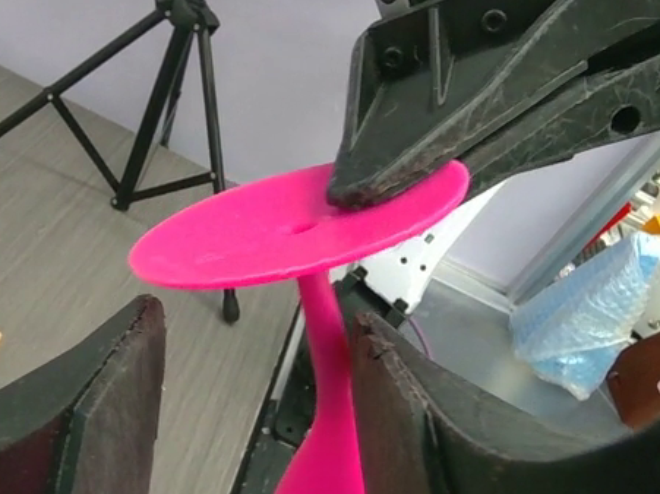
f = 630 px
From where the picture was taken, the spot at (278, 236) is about 13.8 centimeters away.
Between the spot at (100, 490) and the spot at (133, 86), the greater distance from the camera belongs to the spot at (133, 86).
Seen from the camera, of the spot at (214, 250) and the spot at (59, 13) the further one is the spot at (59, 13).
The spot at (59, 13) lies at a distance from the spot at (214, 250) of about 82.5 centimeters.
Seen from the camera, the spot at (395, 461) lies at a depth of 9.4 centimeters.
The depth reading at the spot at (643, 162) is 79.7 centimeters.
